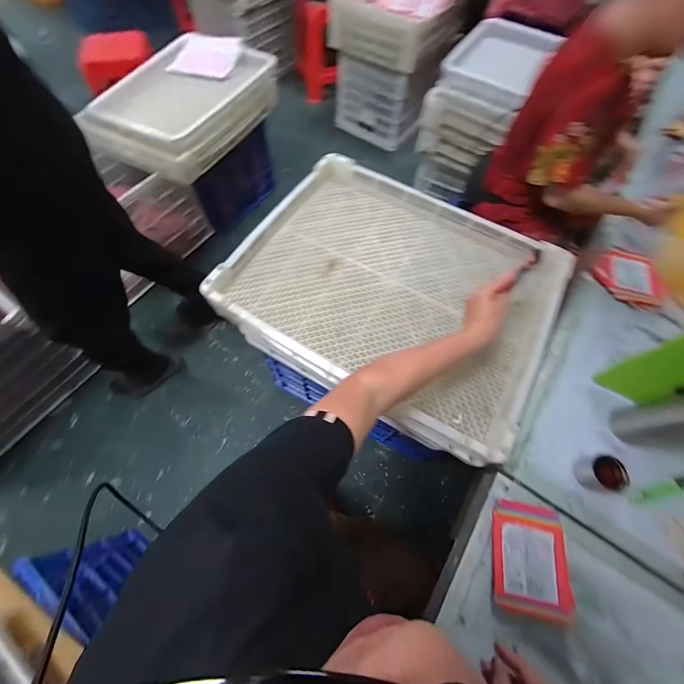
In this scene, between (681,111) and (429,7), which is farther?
(429,7)

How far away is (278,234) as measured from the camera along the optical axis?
0.707 metres

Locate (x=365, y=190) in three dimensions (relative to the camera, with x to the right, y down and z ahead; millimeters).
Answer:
(61, -395, 763)

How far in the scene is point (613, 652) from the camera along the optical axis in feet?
1.369

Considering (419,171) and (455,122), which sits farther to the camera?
(419,171)

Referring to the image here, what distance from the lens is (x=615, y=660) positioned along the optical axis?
1.358ft

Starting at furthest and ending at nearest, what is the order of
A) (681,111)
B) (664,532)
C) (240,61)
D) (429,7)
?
(429,7)
(240,61)
(681,111)
(664,532)

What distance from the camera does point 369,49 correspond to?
1.522 meters

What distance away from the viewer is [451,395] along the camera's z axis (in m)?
0.570

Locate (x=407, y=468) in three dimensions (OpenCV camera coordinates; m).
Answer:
(0.245, 0.473, 1.096)

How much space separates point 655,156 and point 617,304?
2.683 ft

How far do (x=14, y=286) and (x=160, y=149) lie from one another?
68.2 centimetres

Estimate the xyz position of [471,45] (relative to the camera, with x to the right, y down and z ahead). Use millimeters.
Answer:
(459, -1050, 1037)

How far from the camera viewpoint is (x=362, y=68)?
1608mm

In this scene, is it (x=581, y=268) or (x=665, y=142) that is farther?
(x=665, y=142)

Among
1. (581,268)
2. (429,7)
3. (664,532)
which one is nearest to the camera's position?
(664,532)

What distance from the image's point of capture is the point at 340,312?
0.633 m

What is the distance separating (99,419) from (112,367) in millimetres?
203

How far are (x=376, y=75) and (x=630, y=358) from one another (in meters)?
1.845

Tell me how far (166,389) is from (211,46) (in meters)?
1.433

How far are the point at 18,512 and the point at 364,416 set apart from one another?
1399 mm

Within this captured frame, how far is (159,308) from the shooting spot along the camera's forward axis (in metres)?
1.293

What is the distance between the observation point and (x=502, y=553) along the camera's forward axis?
46.9 centimetres
